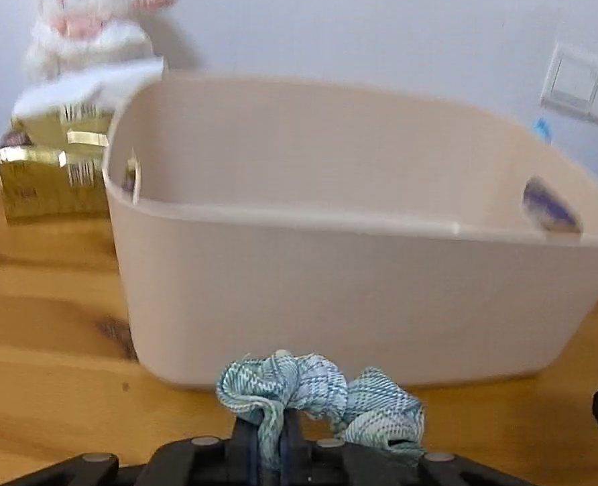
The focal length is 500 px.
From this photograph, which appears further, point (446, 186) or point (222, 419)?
point (446, 186)

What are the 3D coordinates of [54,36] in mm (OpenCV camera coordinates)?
(-244, -218, 438)

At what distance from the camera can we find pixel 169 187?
38.0 centimetres

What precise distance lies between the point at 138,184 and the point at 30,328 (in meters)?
0.118

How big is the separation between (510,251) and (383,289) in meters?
0.062

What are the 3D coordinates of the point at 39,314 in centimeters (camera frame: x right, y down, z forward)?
(-16.9, 4.4, 29.3)

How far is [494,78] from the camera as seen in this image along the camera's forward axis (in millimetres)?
627

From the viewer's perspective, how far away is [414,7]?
1.874ft

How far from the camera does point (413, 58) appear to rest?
609mm

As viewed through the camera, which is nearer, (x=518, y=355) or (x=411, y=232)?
(x=411, y=232)

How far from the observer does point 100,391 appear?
252 mm

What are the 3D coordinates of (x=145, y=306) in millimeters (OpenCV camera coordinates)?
(-71, 28, 221)

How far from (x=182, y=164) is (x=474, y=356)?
0.252m

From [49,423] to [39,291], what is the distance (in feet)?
0.374

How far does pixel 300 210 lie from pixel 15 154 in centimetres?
23.8

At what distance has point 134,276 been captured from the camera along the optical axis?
21.5 centimetres

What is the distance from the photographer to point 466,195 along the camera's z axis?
1.404 feet

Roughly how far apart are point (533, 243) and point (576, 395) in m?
0.163

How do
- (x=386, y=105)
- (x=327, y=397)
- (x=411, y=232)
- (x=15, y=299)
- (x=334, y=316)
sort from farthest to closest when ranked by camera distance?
(x=386, y=105) > (x=15, y=299) > (x=334, y=316) > (x=411, y=232) > (x=327, y=397)

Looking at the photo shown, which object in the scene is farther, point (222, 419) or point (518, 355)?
point (518, 355)

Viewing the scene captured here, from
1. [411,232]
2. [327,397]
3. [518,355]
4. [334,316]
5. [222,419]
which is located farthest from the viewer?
[518,355]

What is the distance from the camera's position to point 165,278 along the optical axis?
0.675 feet

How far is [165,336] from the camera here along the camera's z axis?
23.0cm
